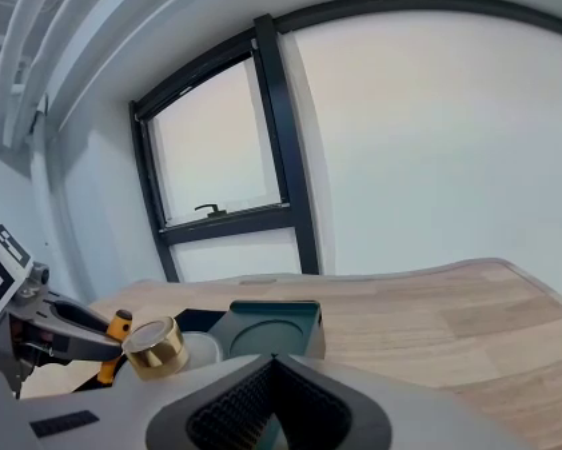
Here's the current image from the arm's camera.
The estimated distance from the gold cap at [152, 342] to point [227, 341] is 15.3 cm.
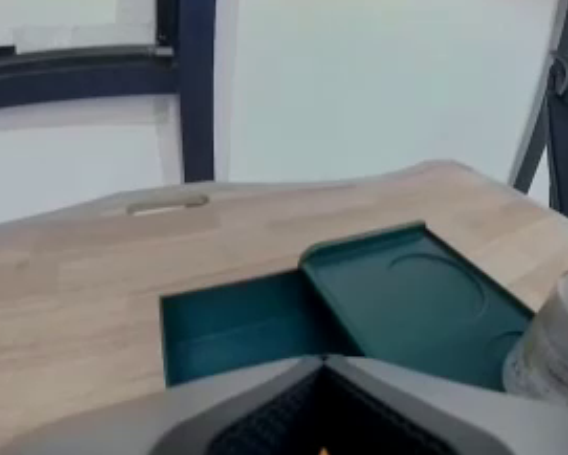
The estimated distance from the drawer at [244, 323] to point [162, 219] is 21.6 cm.
